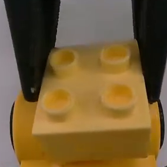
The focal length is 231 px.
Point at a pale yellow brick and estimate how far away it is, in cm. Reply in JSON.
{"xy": [94, 98], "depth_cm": 6.7}
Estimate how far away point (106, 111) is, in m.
0.063
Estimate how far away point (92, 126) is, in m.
0.062
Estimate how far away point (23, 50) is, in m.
0.067
